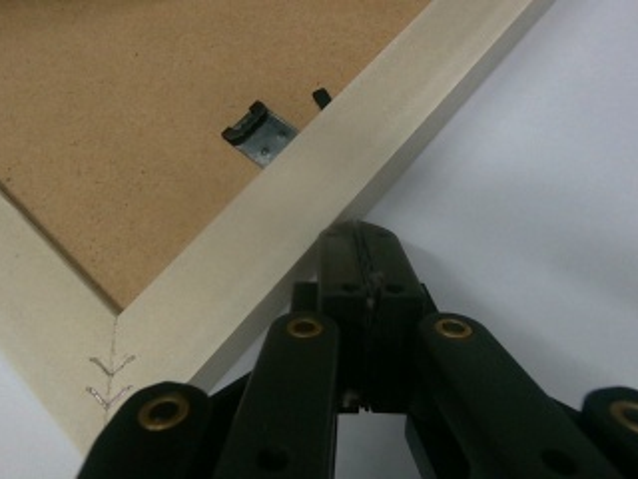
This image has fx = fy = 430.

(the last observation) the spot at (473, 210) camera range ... 14.4 cm
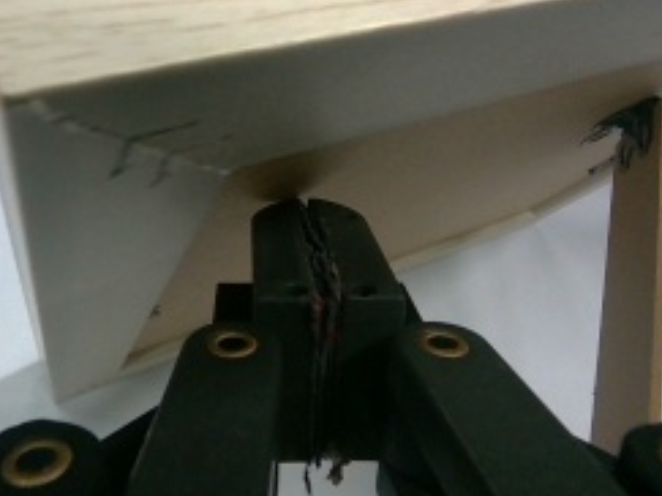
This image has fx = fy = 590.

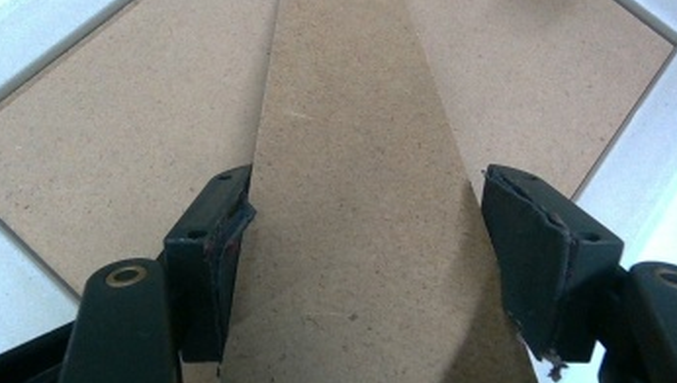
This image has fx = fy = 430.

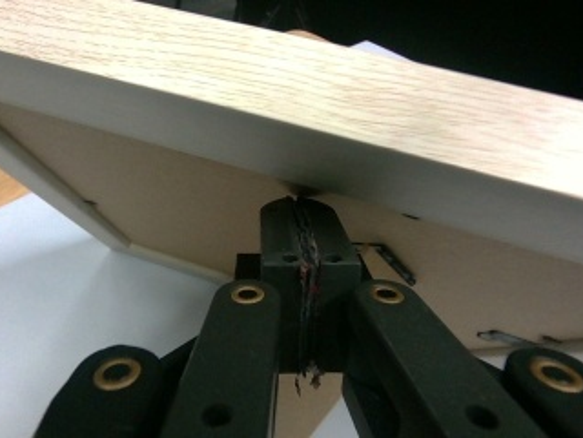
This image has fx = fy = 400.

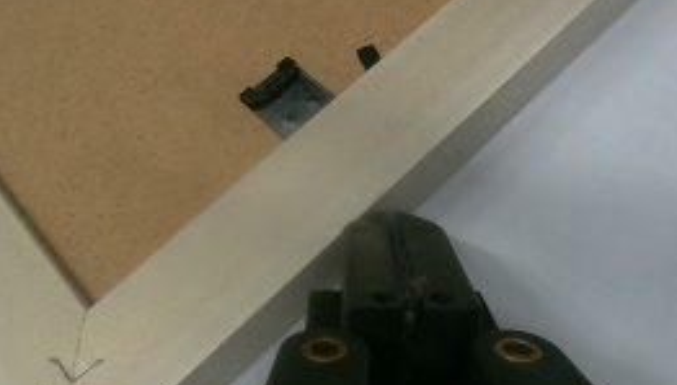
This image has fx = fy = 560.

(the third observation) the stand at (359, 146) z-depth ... 9.2 cm
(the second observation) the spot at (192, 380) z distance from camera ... 6.6 cm
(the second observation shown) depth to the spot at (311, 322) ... 8.1 cm
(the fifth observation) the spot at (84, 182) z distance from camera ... 16.0 cm
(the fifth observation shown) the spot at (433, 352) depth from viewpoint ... 7.4 cm
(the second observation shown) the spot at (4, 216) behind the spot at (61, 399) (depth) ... 5.4 cm
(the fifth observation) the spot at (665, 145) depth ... 14.5 cm
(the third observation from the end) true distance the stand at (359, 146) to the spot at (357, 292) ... 3.3 cm
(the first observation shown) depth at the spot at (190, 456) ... 4.9 cm
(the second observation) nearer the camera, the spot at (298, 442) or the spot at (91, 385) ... The spot at (298, 442)
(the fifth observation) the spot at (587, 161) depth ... 14.6 cm
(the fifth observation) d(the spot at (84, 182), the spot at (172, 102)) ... 3.4 cm
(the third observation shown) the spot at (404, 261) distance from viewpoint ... 7.8 cm
